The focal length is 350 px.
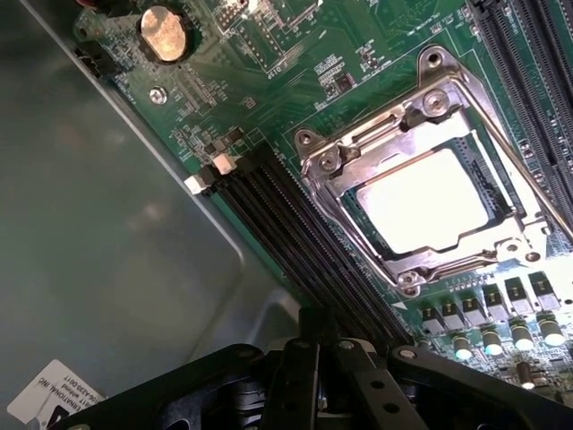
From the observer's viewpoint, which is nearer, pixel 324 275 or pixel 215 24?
pixel 215 24

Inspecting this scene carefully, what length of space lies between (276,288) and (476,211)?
111 mm

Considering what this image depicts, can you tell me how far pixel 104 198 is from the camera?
141 mm

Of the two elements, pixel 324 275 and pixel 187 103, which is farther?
pixel 324 275

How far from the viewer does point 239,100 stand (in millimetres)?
149

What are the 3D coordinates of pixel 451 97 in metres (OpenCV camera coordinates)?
(0.057, -0.042, 0.120)

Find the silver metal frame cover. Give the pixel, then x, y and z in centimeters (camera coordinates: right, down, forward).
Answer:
(421, 170), at (5.2, -1.9, 13.5)

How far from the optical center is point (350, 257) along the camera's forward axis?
178 mm

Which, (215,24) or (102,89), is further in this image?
(102,89)

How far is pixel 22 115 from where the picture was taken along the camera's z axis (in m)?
0.13

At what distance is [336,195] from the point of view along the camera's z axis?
0.15 metres

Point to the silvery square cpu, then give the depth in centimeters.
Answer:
(430, 202), 14.1 centimeters

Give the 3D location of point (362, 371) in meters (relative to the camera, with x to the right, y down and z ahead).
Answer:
(0.019, 0.038, 0.086)

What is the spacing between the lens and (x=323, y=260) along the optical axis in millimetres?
181

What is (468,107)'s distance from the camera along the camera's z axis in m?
0.12

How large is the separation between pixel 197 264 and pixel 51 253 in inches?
2.40

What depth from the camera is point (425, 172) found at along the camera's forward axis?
135 mm

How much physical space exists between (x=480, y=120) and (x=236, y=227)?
121mm

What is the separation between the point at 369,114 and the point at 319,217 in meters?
0.05
